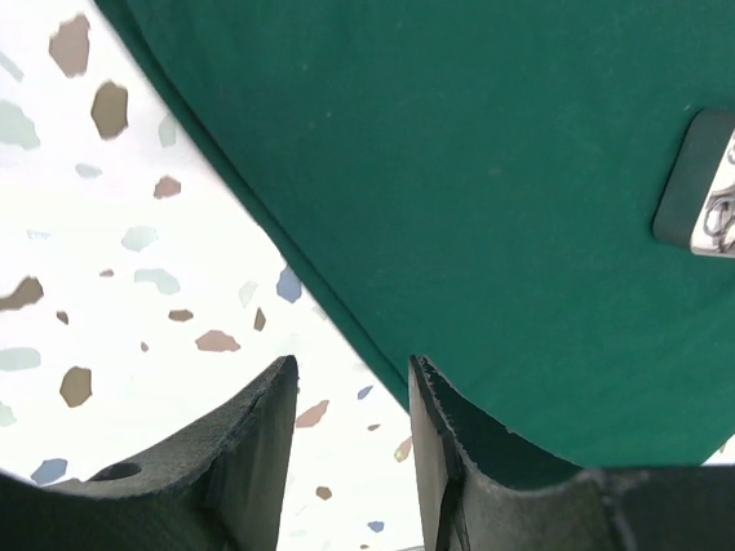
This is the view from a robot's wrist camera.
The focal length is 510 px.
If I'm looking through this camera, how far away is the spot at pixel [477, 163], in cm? about 25.4 cm
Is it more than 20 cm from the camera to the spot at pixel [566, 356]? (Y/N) Y
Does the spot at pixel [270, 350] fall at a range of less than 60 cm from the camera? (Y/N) Y
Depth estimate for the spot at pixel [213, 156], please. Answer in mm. about 206 mm
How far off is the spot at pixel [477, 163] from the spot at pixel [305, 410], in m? about 0.160 m
